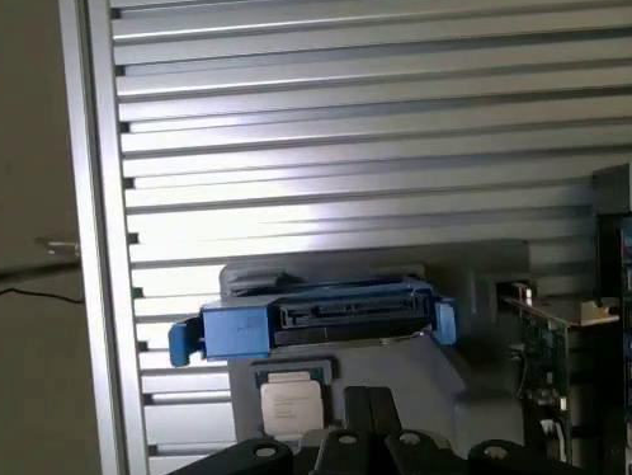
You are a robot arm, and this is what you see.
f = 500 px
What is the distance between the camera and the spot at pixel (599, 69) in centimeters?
about 34.5 centimeters

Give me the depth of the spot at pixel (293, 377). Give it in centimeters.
about 34.3 centimeters

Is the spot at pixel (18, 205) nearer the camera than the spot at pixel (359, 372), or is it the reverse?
the spot at pixel (359, 372)

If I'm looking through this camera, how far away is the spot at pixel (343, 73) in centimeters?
about 35.7 centimeters

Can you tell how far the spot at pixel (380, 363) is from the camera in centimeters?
about 35.2 centimeters

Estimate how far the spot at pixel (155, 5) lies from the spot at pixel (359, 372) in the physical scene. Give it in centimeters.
about 30.2 centimeters

